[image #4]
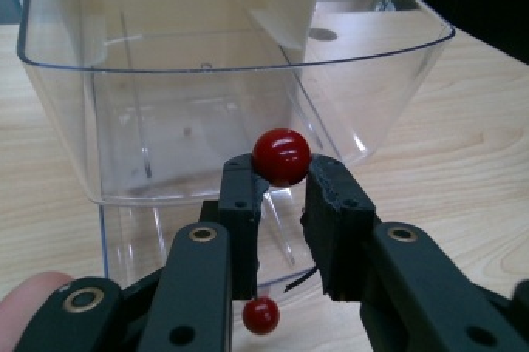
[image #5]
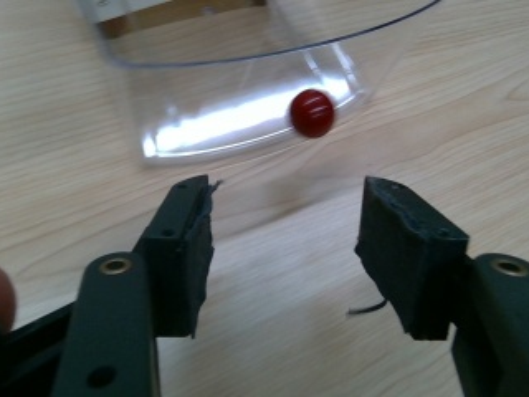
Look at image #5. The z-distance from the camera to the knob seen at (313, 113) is 127mm.
